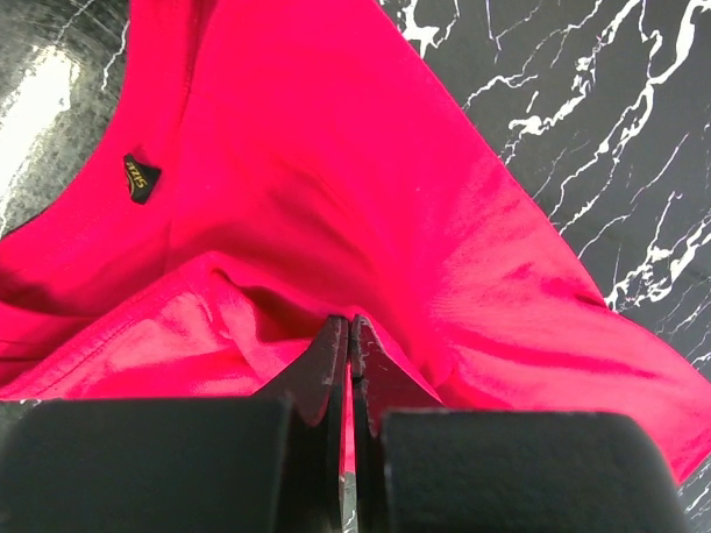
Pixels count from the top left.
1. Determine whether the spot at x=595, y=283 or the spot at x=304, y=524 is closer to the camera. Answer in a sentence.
The nearer one is the spot at x=304, y=524.
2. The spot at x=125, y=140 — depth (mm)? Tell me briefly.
About 179 mm.
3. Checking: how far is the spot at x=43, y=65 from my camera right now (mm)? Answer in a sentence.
It's 163 mm away.
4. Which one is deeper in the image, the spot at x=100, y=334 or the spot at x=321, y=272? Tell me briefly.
Looks like the spot at x=321, y=272.
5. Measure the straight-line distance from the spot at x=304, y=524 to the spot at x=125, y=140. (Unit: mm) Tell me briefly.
Close to 171 mm.
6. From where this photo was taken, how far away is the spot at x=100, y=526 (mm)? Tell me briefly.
29 mm or so.
